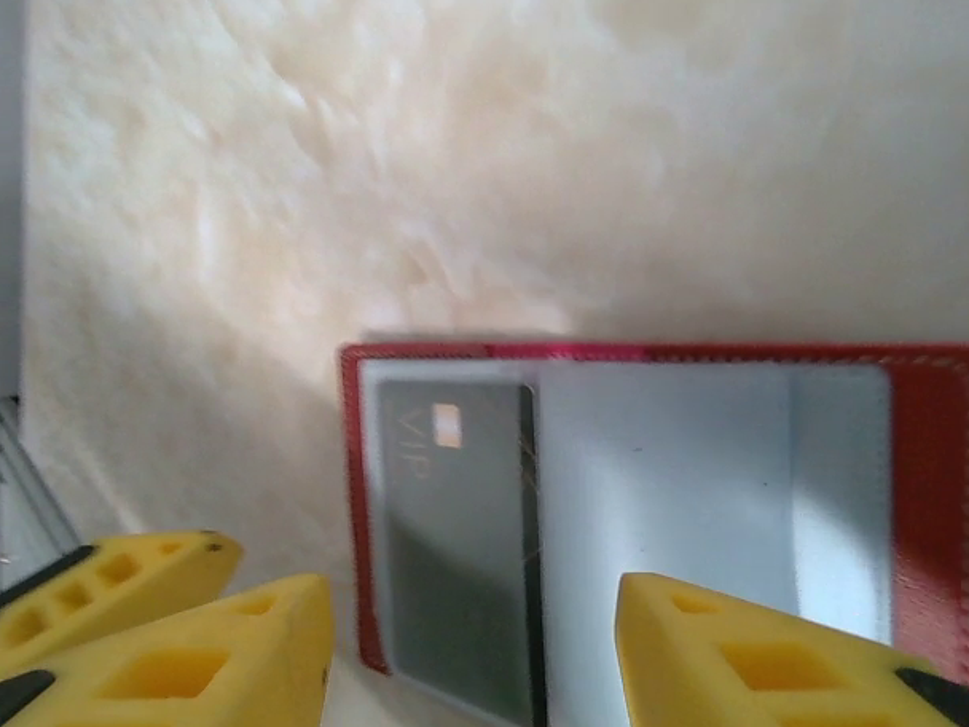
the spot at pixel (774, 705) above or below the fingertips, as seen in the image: below
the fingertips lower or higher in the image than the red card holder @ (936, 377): lower
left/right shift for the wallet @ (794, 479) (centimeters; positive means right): 6.0
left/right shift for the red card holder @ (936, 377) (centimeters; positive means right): 7.6
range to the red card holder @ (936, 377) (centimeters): 10.1
